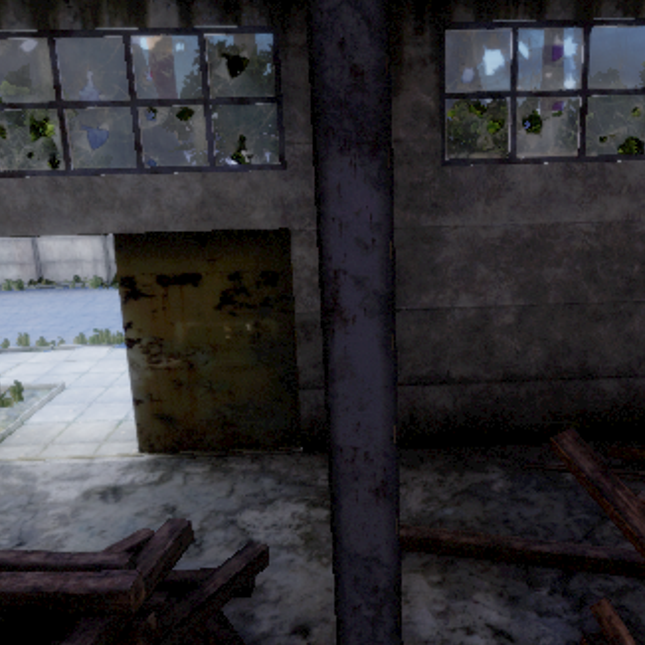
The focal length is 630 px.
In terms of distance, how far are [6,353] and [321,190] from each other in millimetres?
18547

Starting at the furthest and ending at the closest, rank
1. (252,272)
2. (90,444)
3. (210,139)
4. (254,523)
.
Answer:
(90,444), (252,272), (210,139), (254,523)

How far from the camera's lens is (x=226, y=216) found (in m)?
10.1

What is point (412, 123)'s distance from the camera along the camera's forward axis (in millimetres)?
9569

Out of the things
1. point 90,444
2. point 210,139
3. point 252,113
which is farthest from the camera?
point 252,113

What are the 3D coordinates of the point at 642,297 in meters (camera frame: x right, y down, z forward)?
(5.35, -0.42, 10.07)

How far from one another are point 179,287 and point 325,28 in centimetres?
909

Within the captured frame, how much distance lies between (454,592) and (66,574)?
14.3 ft

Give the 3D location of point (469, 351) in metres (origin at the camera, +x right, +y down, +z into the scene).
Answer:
(2.52, 0.46, 10.47)

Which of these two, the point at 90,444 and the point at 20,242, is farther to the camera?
the point at 20,242

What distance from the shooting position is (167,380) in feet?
36.5

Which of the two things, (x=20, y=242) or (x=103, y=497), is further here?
(x=20, y=242)

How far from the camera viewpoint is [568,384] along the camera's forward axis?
1053 centimetres

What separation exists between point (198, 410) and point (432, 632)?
19.0ft

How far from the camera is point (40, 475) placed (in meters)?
11.0

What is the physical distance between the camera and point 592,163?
9.55 meters

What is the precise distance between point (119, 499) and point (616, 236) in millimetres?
8824

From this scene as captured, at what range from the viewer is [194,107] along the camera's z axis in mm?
29267

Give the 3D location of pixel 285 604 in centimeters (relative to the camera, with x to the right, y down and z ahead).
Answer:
(-38, 324, 749)

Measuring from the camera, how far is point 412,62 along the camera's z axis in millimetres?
9332

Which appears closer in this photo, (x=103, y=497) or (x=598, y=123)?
(x=103, y=497)

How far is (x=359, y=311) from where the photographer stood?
2.13 metres

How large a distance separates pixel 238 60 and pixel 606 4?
20.2 m
